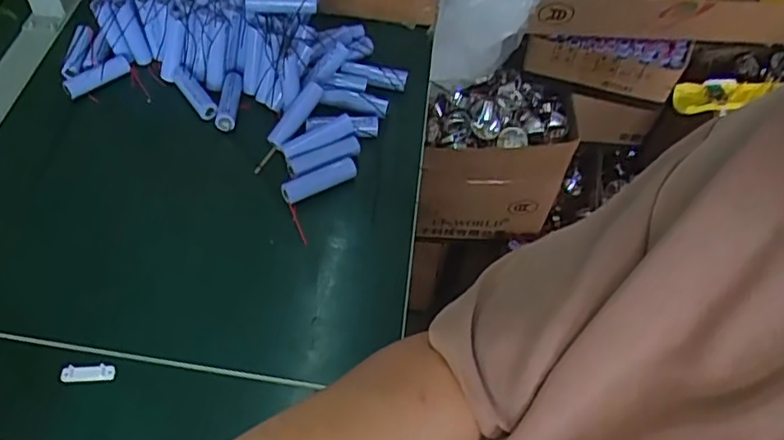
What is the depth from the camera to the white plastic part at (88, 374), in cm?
44.3
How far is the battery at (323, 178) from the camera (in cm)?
53.7
